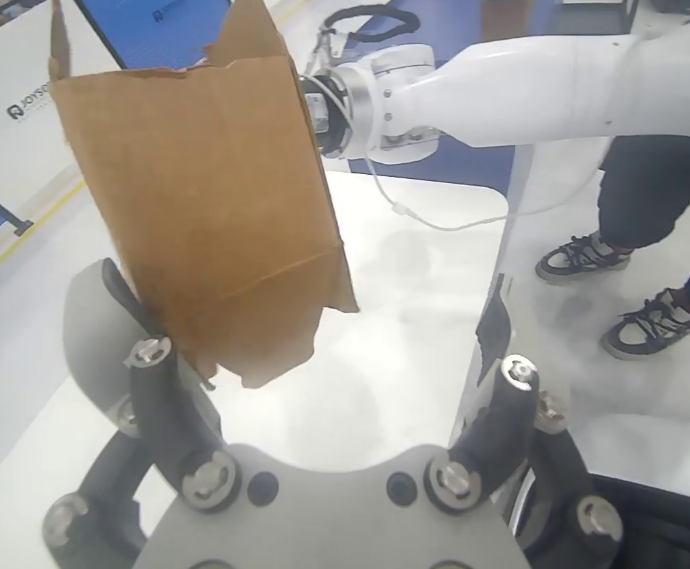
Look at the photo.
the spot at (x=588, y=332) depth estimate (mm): 1025
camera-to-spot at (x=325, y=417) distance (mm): 416
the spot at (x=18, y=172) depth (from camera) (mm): 2257
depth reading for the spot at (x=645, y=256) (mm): 1093
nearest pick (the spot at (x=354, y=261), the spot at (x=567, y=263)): spot at (x=354, y=261)
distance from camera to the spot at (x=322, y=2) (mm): 3591
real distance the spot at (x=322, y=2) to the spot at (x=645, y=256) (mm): 4313
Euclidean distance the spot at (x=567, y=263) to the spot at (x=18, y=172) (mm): 3529
